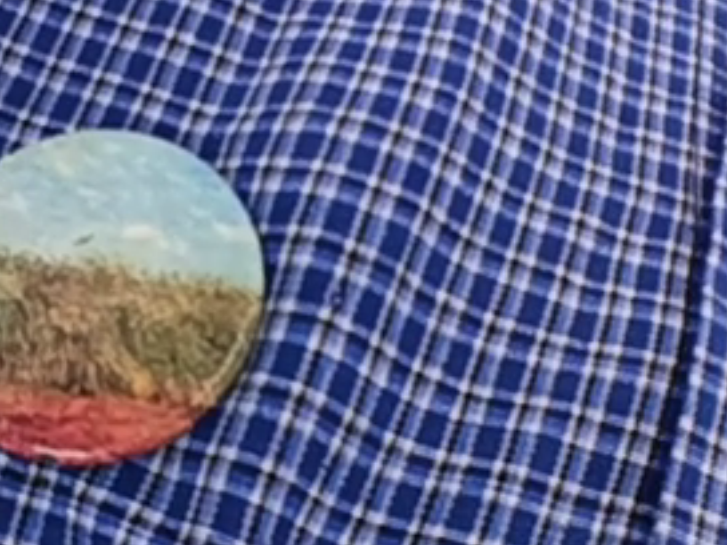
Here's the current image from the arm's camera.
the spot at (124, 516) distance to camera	10.2cm.
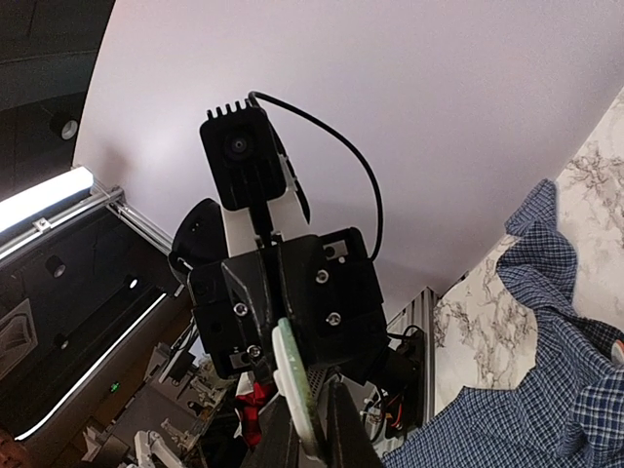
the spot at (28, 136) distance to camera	165.5cm.
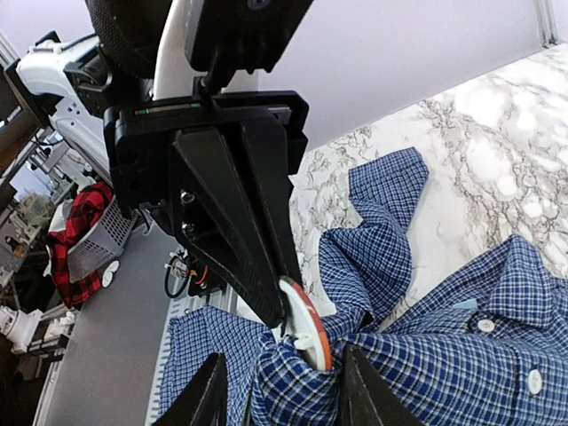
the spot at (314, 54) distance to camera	48.7cm.
